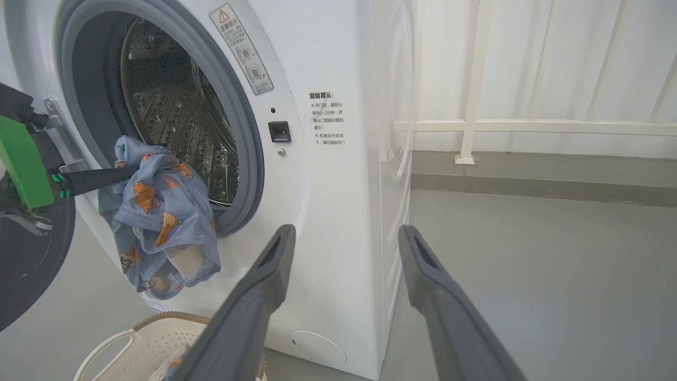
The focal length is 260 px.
Would you say the point at (494,301) sits under 30 centimeters away from the camera? Yes or no?
Answer:
no
Which lies at a shorter distance from the camera: the point at (583,142) or the point at (234,60)? Answer in a sentence.
Answer:
I'd say the point at (234,60).
Guess how far the point at (615,92) is from the lens. Tell me briefly.
Answer:
Approximately 80.3 centimeters.
Quick one: the point at (183,121) nearer the lens than the point at (468,238)? Yes or no?
Answer:
yes
How far away from the viewer does the point at (348,243) sit? Tell me briefly.
Answer:
About 28.9 centimeters from the camera.
